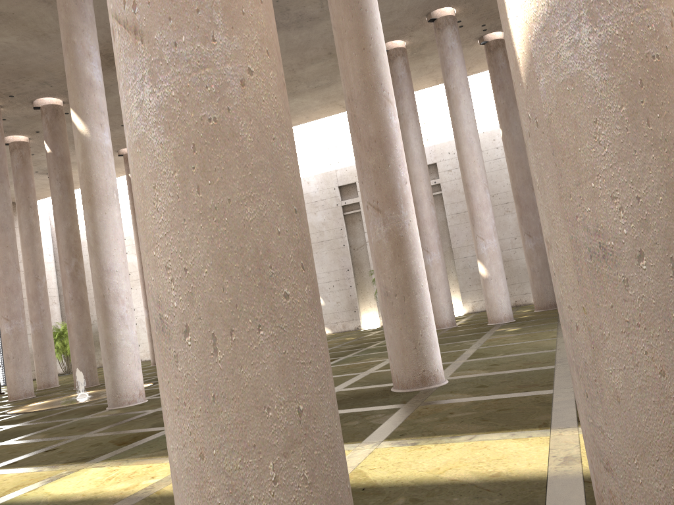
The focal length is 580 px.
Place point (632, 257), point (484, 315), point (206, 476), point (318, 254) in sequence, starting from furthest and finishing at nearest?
point (318, 254) → point (484, 315) → point (632, 257) → point (206, 476)

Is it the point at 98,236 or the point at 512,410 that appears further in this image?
the point at 98,236

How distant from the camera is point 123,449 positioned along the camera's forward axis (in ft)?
25.6

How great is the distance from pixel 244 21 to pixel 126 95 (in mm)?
627

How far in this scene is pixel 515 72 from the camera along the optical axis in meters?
3.02

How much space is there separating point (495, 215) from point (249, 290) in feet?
84.6

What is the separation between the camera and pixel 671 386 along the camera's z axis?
250 cm

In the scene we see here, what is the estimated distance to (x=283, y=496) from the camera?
2.35 metres

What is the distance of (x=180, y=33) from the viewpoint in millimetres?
2498

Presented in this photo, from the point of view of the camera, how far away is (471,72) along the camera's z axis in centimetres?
2563

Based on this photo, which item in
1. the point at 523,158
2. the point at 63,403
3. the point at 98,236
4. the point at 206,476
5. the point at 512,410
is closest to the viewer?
the point at 206,476

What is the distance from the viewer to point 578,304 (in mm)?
2756

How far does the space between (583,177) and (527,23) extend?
2.68 feet

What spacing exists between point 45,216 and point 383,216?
3358 cm

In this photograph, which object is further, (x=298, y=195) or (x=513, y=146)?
(x=513, y=146)

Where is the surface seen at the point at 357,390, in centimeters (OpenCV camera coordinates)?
(34, 226, 953)

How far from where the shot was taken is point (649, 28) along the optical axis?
2615 mm

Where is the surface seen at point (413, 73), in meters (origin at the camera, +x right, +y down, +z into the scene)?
(3.21, -7.55, 24.66)

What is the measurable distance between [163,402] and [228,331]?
49 centimetres

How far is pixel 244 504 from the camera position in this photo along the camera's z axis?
7.63ft

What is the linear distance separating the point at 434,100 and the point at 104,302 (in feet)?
65.6

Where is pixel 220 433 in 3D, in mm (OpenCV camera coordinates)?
(-472, 732, 2356)
